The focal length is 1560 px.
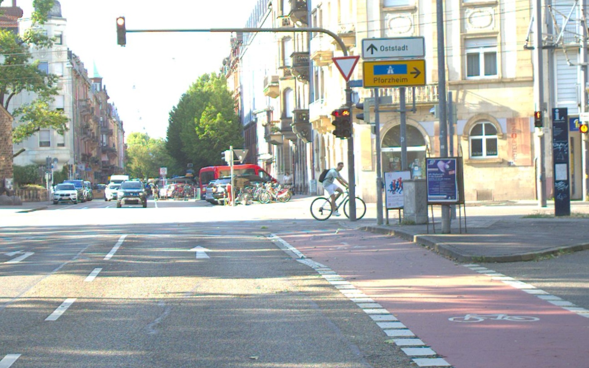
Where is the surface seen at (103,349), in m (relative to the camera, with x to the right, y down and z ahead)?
(-1.62, 1.39, 13.15)

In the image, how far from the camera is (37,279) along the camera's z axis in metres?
21.8

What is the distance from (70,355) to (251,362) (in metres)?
1.58

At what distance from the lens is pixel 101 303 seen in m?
17.8

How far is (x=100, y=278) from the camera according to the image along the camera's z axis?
21.8 meters

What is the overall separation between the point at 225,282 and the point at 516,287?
3.98 metres

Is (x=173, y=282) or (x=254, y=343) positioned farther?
(x=173, y=282)

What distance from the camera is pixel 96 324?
50.1 feet

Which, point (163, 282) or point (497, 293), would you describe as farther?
point (163, 282)

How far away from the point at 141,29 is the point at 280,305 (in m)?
29.4

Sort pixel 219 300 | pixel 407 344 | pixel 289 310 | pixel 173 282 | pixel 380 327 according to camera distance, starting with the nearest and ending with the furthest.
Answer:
pixel 407 344, pixel 380 327, pixel 289 310, pixel 219 300, pixel 173 282

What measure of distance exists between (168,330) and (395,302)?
3.48m

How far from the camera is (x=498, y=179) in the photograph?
73.4 metres

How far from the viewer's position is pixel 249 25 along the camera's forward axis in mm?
44510

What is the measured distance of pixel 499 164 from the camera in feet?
241

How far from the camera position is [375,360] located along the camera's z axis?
12233mm

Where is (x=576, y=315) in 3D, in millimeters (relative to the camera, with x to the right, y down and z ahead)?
(2824, 1313, 15655)

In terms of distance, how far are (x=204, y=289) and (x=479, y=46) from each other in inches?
2190

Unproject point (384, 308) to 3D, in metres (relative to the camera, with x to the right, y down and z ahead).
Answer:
(0.96, 1.31, 16.62)

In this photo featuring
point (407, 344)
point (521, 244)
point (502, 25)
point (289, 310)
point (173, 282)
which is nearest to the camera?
point (407, 344)

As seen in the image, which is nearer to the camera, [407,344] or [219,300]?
[407,344]

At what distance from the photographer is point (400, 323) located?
15003mm

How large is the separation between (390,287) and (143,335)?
5.68 meters
